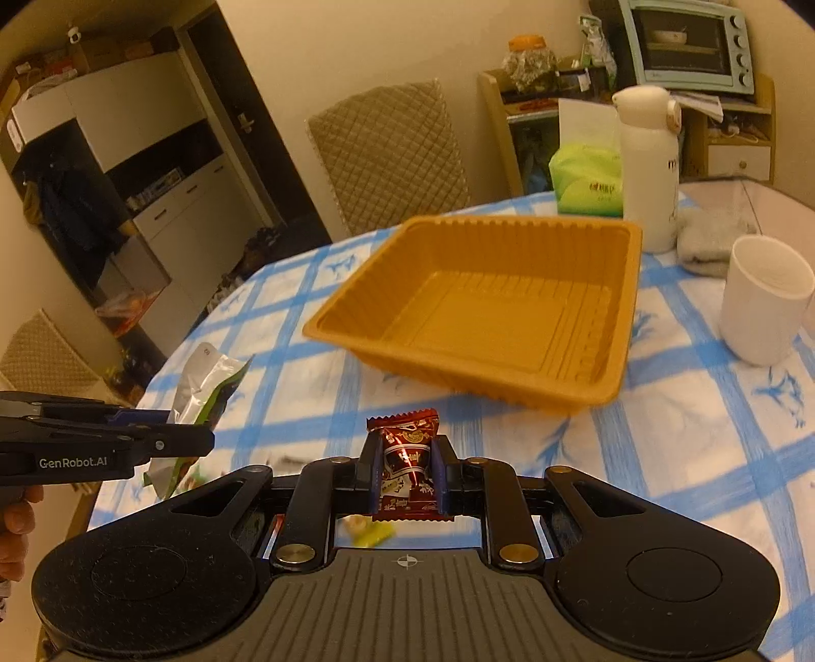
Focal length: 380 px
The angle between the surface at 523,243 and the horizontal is 76°.
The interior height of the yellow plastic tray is 6.5 centimetres.
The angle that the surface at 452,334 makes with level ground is 1°.
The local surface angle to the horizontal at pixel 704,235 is 5°.
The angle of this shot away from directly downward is 52°.
